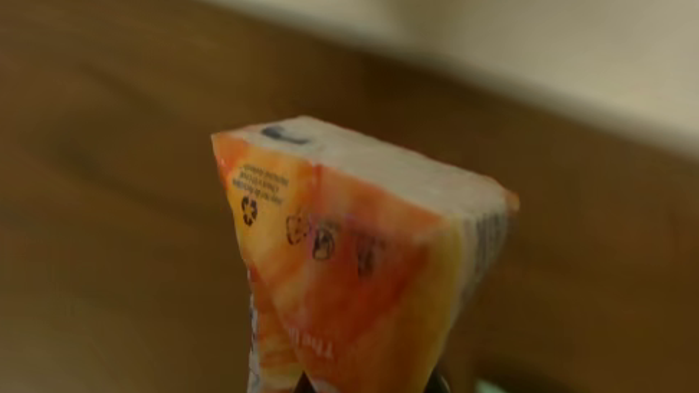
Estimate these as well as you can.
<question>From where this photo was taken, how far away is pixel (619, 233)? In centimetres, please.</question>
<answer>30.9 cm</answer>
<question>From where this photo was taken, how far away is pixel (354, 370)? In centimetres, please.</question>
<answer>6.8 cm</answer>
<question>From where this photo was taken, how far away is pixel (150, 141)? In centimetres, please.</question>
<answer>22.9 cm</answer>
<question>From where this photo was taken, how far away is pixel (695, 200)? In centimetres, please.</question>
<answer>33.6 cm</answer>
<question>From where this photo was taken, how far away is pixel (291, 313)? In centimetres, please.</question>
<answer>7.5 cm</answer>
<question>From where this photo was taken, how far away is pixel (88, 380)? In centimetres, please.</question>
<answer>20.5 cm</answer>
